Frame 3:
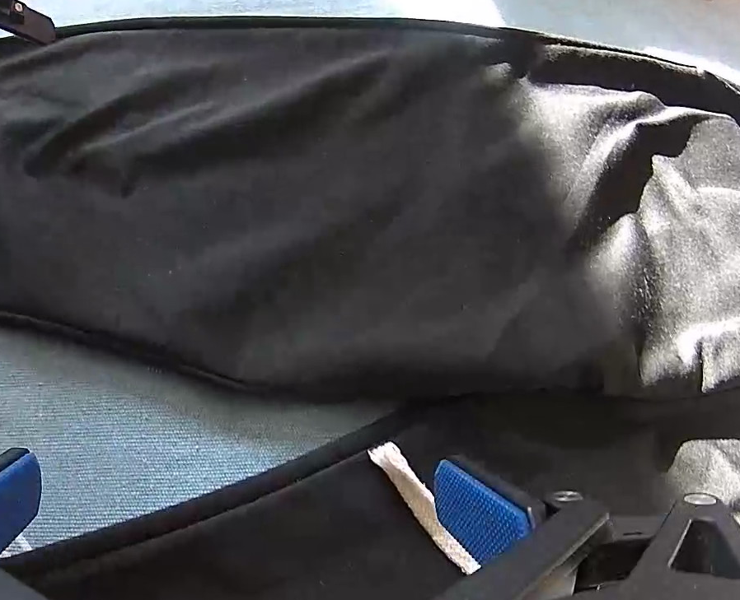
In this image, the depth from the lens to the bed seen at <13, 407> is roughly 20.8 centimetres.
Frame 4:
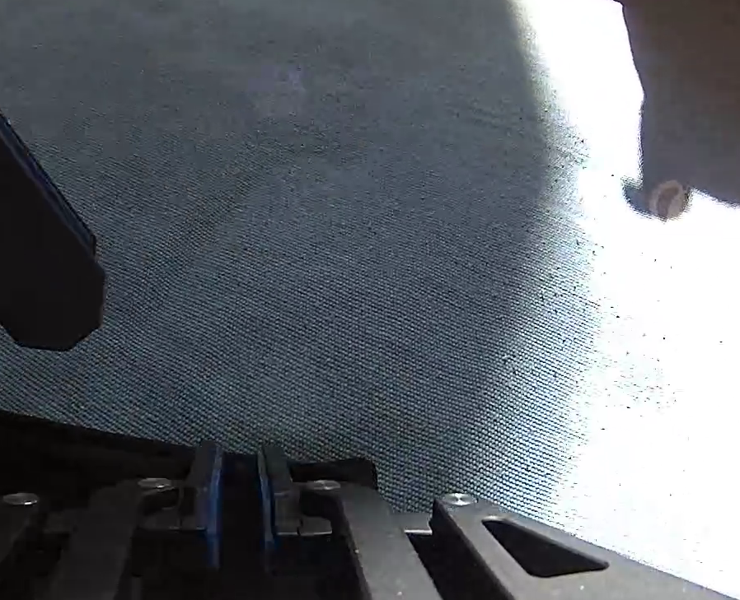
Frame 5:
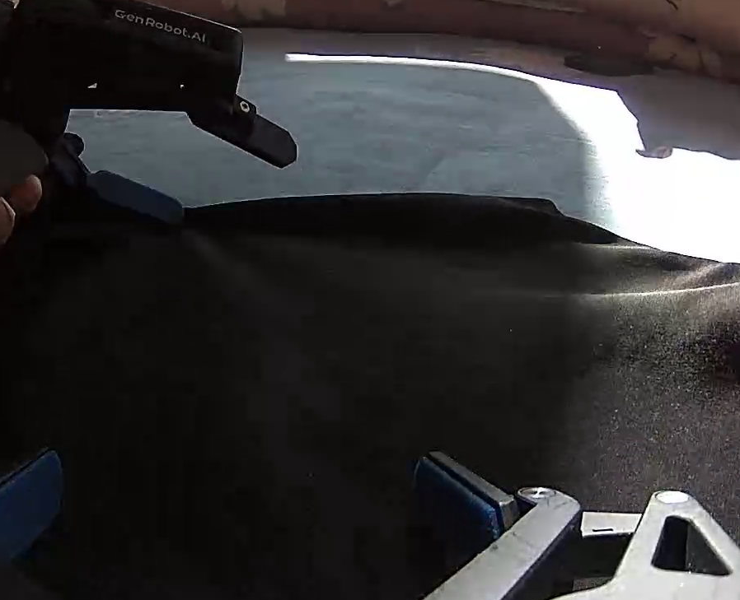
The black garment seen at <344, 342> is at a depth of 21.3 centimetres.
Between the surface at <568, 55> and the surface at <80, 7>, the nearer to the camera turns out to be the surface at <80, 7>.
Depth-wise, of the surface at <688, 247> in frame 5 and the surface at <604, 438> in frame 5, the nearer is the surface at <604, 438> in frame 5.
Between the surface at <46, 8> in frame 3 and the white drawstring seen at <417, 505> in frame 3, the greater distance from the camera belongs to the surface at <46, 8> in frame 3.
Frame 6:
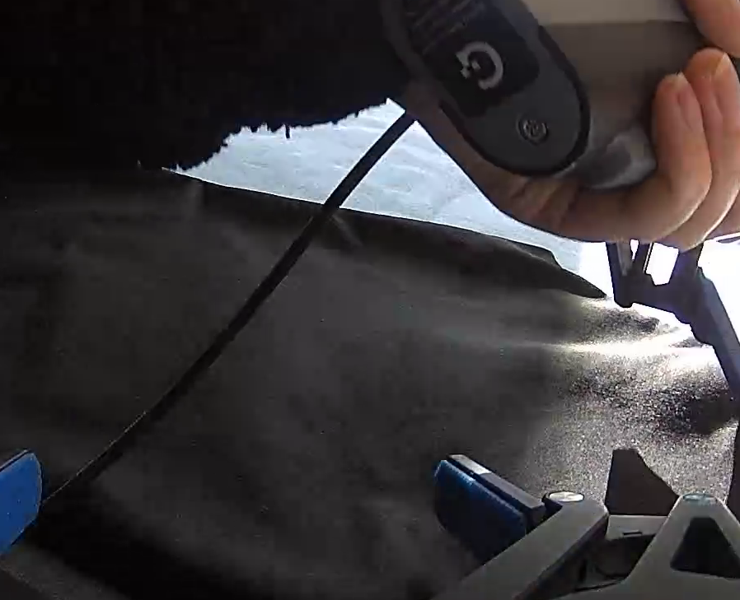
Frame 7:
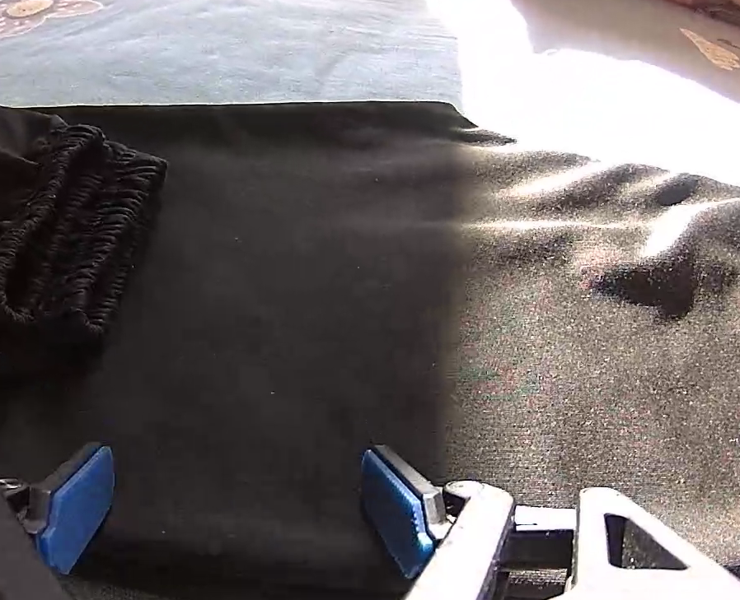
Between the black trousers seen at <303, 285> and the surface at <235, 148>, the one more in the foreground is the black trousers seen at <303, 285>.
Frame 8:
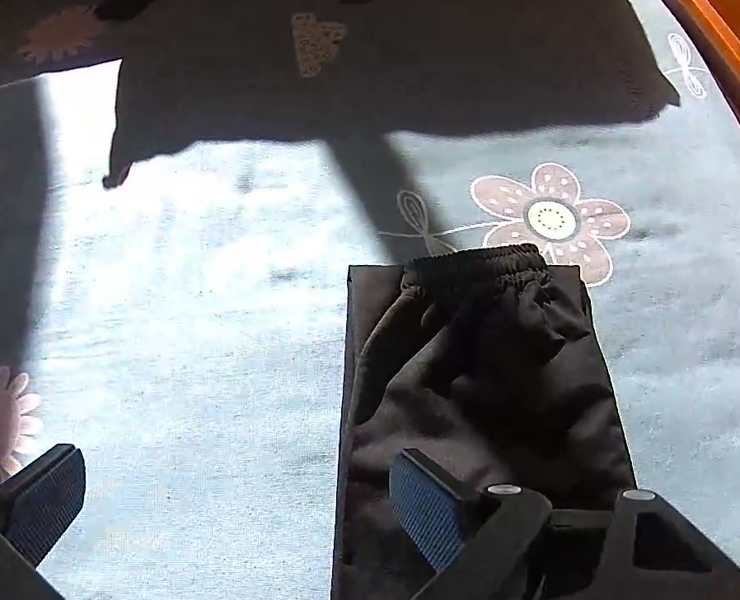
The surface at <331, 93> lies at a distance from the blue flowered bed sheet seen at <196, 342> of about 34.0 centimetres.
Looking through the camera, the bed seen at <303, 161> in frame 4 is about 24.4 centimetres away.
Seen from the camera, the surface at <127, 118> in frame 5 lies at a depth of 50.1 centimetres.
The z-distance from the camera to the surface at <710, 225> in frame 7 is 25.3 centimetres.
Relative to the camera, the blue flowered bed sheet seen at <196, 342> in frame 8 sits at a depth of 53.9 centimetres.
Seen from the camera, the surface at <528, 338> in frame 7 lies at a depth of 20.8 centimetres.
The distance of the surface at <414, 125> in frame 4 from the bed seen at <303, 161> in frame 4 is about 5.5 centimetres.
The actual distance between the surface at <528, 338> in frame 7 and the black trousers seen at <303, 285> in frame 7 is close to 8.2 centimetres.
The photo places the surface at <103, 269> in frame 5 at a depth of 25.5 centimetres.
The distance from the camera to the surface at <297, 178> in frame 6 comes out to 41.0 centimetres.
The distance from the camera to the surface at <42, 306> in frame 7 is 17.4 centimetres.
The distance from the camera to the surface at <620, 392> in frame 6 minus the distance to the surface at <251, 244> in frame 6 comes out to -6.3 centimetres.
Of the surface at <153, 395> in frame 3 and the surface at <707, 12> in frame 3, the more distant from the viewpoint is the surface at <707, 12> in frame 3.
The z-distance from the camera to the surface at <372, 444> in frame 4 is 17.7 centimetres.
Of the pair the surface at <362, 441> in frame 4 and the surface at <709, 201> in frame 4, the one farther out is the surface at <709, 201> in frame 4.
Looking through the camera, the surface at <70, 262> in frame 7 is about 19.1 centimetres away.
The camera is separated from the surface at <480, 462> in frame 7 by 17.2 centimetres.
